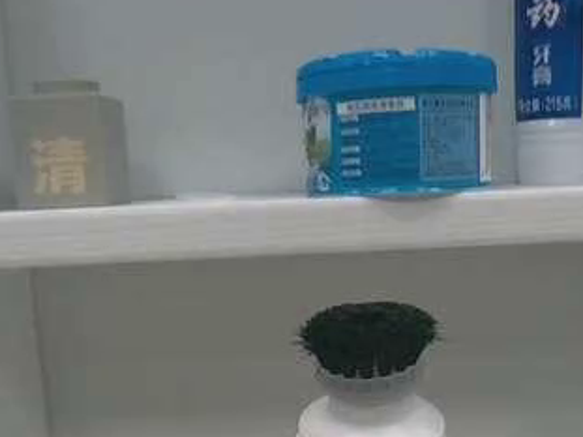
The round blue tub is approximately 59 millimeters in width.
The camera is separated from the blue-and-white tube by 282 millimeters.
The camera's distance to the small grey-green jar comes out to 261 millimeters.
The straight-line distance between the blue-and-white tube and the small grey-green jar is 187 millimeters.
